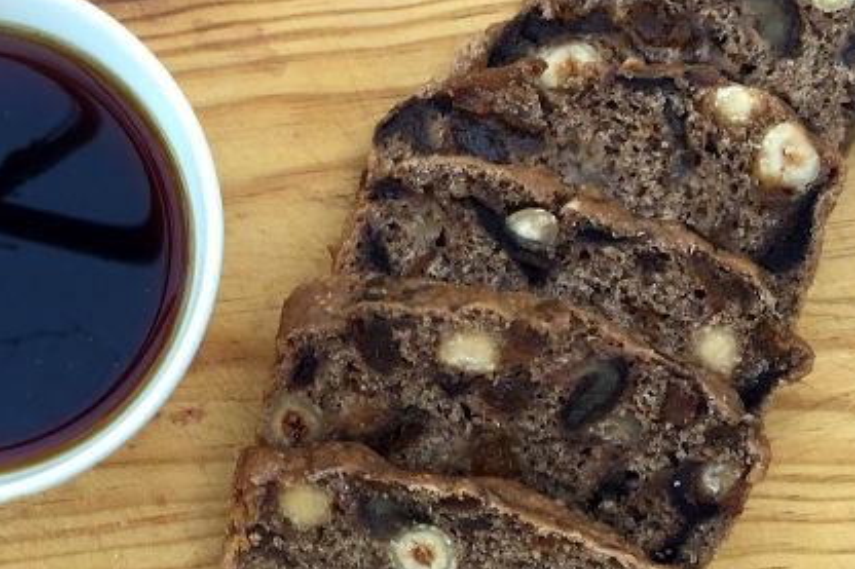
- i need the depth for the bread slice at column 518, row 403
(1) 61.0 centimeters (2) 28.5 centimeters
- (2) 28.5 centimeters
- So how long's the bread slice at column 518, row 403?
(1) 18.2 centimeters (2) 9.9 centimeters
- (2) 9.9 centimeters
